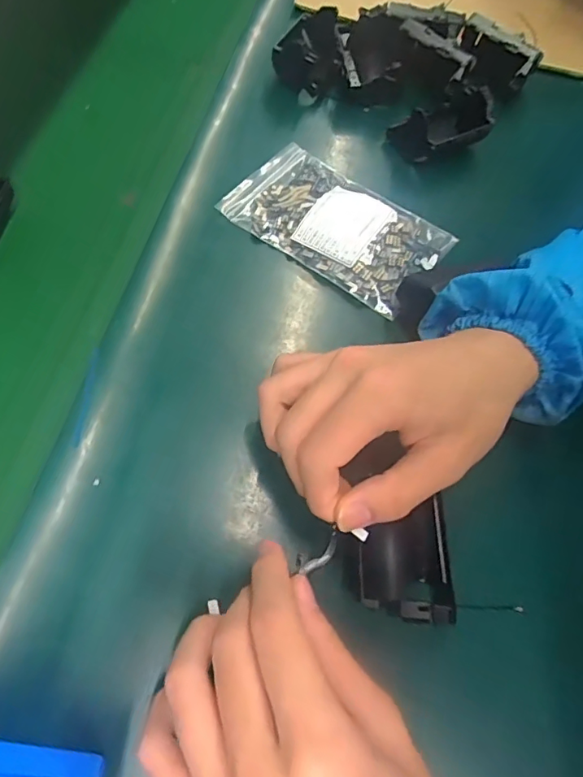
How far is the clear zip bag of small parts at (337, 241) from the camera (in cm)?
35.9
